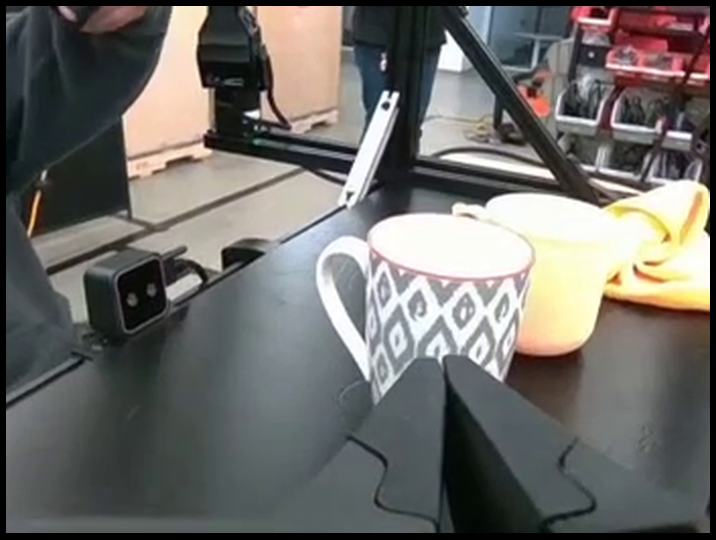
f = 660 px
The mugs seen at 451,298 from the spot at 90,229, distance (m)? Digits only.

2.571

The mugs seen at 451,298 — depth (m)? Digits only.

0.299

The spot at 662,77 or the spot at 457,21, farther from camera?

spot at 662,77

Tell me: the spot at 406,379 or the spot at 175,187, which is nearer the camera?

spot at 406,379

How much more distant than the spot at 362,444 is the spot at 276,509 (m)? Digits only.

0.229

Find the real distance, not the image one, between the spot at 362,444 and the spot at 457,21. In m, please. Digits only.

0.691

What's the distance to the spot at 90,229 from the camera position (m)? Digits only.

2.618

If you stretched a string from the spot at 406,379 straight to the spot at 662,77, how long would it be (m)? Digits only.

2.294

